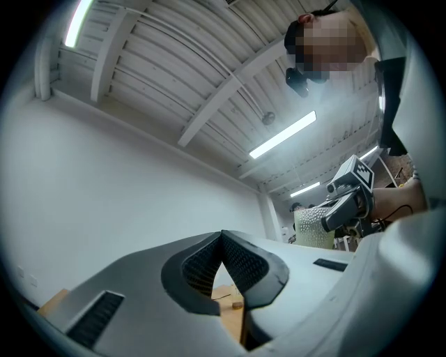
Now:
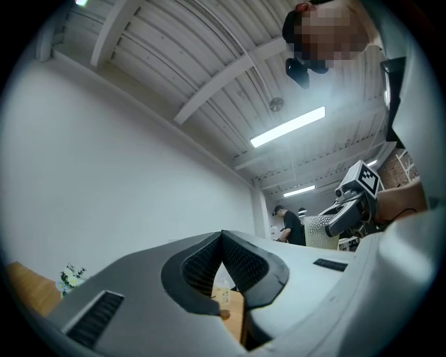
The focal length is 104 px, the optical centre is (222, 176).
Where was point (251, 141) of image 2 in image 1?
[252, 152]
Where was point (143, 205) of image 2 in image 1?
[162, 224]
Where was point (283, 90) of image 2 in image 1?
[275, 103]
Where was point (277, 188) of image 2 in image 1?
[284, 189]
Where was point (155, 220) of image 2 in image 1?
[173, 236]
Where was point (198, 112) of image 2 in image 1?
[199, 133]
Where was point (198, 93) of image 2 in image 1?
[196, 116]
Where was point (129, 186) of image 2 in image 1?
[147, 209]
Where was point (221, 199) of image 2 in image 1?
[230, 209]
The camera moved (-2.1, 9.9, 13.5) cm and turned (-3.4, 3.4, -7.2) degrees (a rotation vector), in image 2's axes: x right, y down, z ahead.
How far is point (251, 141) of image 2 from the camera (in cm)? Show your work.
Same point in image 1: (252, 152)
Lens distortion: small
Corrected for the turn = (252, 152) rotated by (3.4, -3.4, 7.2) degrees = (249, 149)
Disparity in y = 149 - 141 = 8 px, too small to triangulate
Depth ≈ 122.0 cm
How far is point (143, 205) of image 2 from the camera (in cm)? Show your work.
Same point in image 1: (162, 224)
Lens distortion: too large to triangulate
Depth ≈ 81.1 cm
